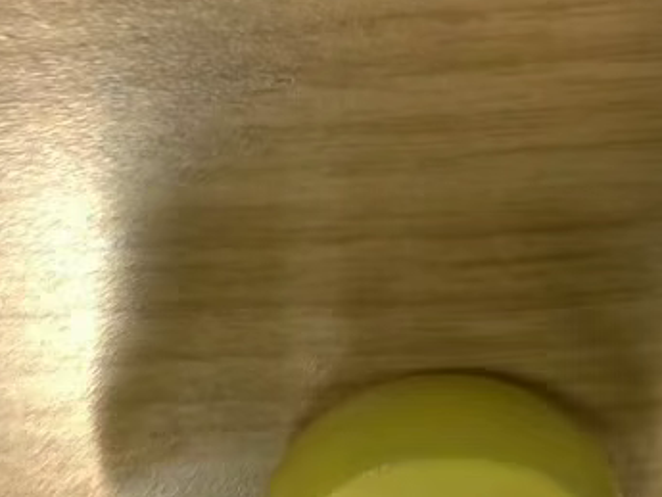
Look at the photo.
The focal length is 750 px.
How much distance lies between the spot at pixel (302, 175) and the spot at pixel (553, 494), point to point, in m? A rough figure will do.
I'd say 0.05 m.
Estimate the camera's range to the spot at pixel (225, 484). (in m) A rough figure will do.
The spot at pixel (225, 484) sits about 0.11 m away.
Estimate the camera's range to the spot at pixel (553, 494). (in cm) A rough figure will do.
It's 8 cm away.
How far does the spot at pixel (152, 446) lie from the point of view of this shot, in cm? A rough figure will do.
The spot at pixel (152, 446) sits about 11 cm away.
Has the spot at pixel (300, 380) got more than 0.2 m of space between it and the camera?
No
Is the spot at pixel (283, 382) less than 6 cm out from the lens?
No
